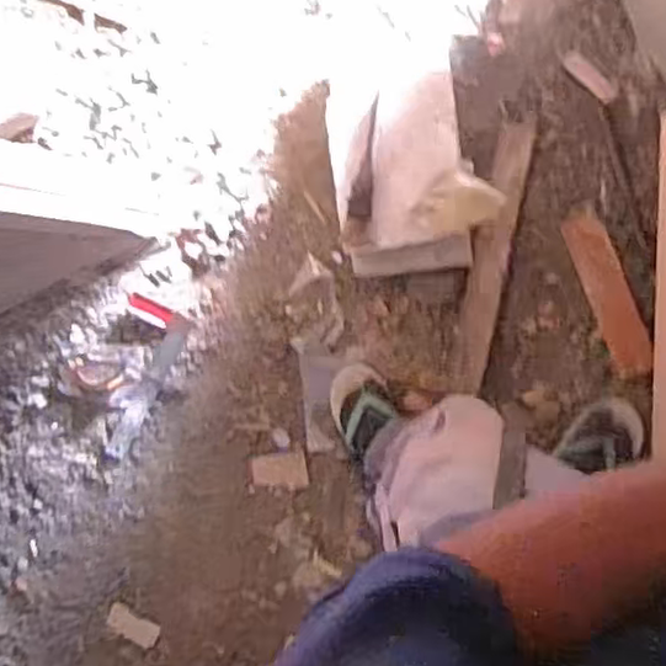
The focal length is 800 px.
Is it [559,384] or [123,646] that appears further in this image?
[123,646]

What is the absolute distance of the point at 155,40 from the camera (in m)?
1.464

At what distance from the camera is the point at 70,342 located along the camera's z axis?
4.864ft

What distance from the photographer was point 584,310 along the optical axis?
1353 mm

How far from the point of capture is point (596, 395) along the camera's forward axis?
135.0 cm

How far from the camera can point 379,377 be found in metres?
1.423

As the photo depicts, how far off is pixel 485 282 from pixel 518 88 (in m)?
0.331

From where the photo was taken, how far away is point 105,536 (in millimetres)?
1550

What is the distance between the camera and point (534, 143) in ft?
4.329

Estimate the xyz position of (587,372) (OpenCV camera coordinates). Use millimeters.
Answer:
(435, 67, 1355)

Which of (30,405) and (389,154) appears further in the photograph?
(30,405)

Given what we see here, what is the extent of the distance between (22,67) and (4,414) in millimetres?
659

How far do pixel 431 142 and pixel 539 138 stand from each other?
209 mm

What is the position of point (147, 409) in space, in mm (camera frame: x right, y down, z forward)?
(-348, 142, 1519)

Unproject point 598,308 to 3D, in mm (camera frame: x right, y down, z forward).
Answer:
(451, -42, 1342)

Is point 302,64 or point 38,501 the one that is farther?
point 38,501

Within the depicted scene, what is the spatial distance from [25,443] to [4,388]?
0.113 meters

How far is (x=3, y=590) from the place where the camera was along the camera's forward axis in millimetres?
1598

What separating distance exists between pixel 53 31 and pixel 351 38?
567mm

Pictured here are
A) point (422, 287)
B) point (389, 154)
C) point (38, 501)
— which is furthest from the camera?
point (38, 501)

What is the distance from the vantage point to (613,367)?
1337 mm

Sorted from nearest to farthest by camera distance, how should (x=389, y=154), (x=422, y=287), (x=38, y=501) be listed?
1. (x=389, y=154)
2. (x=422, y=287)
3. (x=38, y=501)

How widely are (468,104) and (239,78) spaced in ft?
1.386
